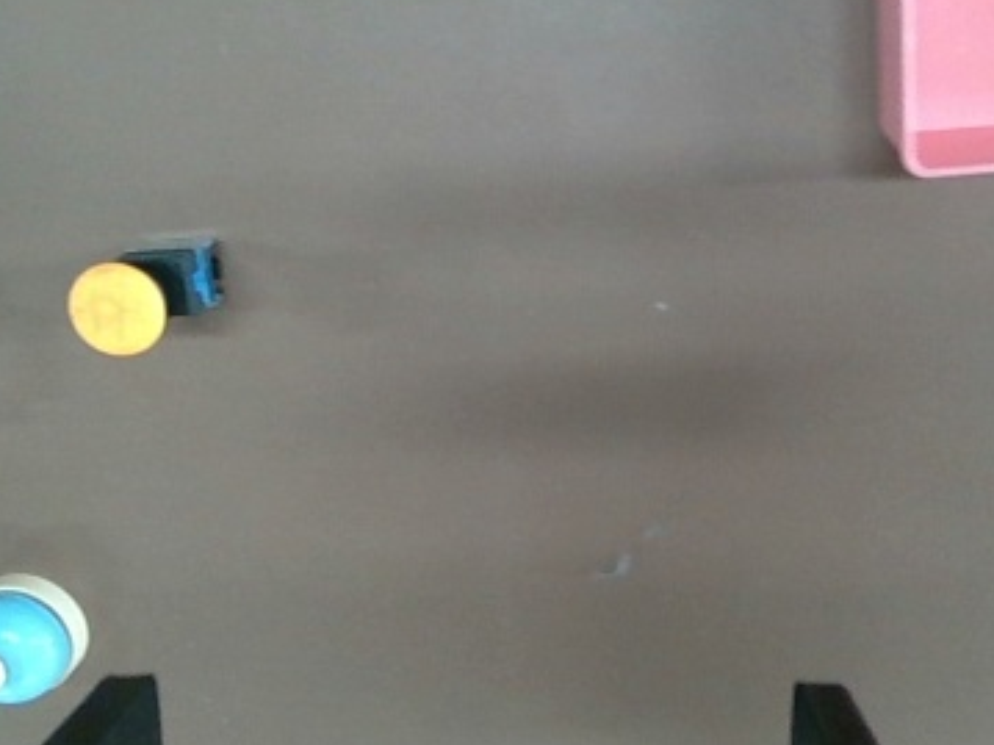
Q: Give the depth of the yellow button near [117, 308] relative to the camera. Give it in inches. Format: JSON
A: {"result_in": 17.1}
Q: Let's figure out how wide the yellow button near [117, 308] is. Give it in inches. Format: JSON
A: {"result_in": 1.5}
